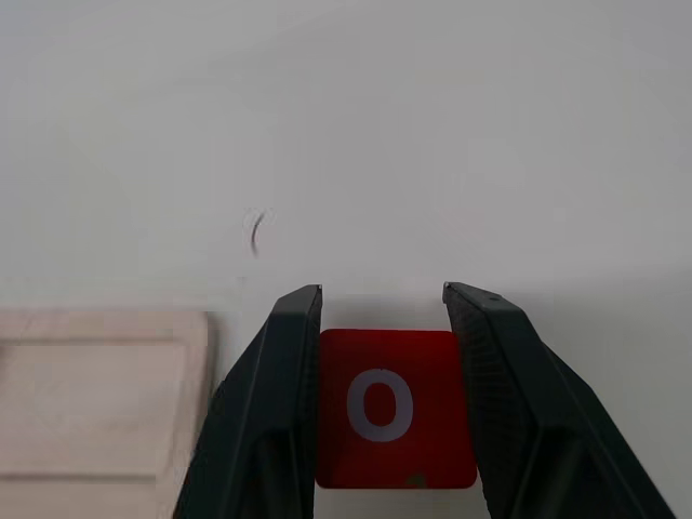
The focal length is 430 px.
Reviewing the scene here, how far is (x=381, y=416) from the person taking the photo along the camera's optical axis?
8.5 centimetres

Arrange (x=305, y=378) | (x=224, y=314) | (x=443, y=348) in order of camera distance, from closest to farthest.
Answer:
(x=305, y=378) → (x=443, y=348) → (x=224, y=314)

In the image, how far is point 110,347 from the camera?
0.394ft

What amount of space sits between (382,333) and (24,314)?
10.8 cm

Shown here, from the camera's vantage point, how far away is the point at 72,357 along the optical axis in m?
0.119

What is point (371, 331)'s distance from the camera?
0.092 m

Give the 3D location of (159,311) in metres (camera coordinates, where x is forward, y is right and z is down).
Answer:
(0.125, -0.053, 0.016)

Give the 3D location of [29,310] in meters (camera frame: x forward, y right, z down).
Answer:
(0.125, -0.092, 0.015)

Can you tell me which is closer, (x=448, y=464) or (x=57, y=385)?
(x=448, y=464)

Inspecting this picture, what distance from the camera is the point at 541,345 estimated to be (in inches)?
2.67

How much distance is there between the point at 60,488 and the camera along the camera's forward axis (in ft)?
0.350

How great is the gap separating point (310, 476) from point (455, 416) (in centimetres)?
3.1

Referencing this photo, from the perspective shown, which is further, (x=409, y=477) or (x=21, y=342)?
(x=21, y=342)

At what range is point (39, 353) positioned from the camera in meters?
0.120

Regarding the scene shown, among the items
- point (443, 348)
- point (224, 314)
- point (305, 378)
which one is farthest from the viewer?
point (224, 314)

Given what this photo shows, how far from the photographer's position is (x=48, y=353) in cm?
12.0

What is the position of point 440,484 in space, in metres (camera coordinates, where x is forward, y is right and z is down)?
(0.081, 0.019, 0.043)

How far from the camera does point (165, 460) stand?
0.348ft

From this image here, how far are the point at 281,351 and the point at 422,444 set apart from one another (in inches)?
1.43

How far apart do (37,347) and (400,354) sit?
0.341 feet

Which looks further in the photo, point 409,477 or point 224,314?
point 224,314

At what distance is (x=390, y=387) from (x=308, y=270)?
0.189ft

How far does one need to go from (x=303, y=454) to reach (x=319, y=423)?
0.069ft
